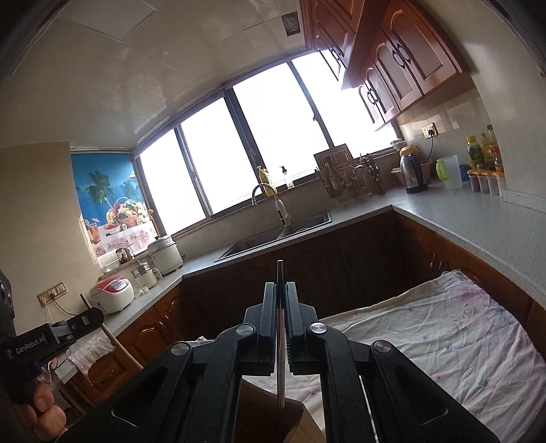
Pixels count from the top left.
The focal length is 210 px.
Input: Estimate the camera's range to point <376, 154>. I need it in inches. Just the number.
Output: 58.1
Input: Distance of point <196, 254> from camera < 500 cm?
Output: yes
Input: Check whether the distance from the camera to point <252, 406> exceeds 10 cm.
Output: yes
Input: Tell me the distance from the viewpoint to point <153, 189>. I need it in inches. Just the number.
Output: 82.6
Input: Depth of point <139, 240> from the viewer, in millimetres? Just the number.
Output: 1821
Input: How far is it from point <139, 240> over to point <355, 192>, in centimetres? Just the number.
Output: 204.3
